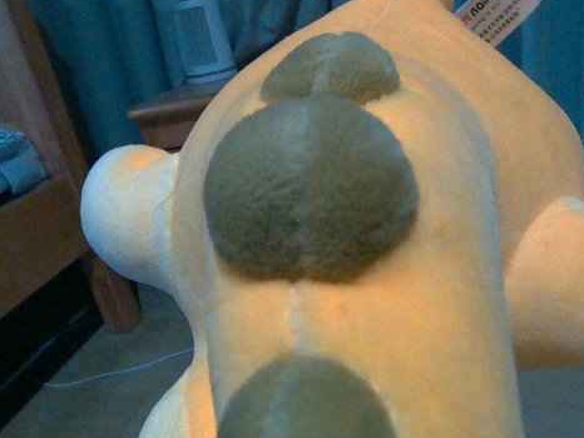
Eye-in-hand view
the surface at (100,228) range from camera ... 6 inches
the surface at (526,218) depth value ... 5 inches
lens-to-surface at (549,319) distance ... 4 inches
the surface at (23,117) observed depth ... 39 inches
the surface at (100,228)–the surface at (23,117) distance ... 38 inches
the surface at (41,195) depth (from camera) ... 37 inches
